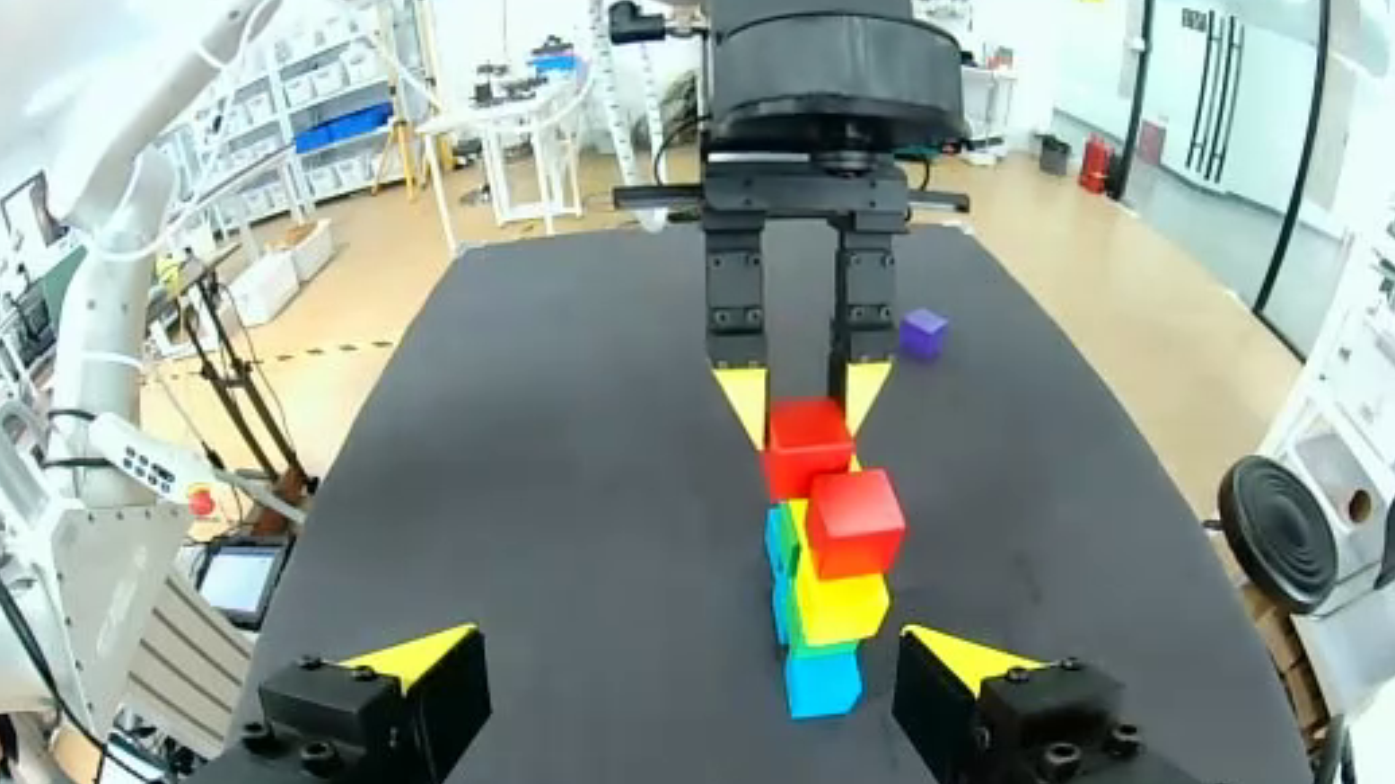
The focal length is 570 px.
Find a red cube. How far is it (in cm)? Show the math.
Position in the image: (852, 524)
Opposite edges: (847, 472), (862, 576)
Size in pixels = √((862 - 847)² + (576 - 472)²) = 105 px
Physical size ≈ 4.0 cm
Distance = focal length · physical size / size in pixels = 570 · 4.0 / 105 = 21.7 cm
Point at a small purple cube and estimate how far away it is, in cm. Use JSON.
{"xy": [925, 327], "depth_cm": 45.9}
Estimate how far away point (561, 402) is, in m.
0.437
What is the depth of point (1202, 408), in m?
1.590
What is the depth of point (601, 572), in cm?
32.2
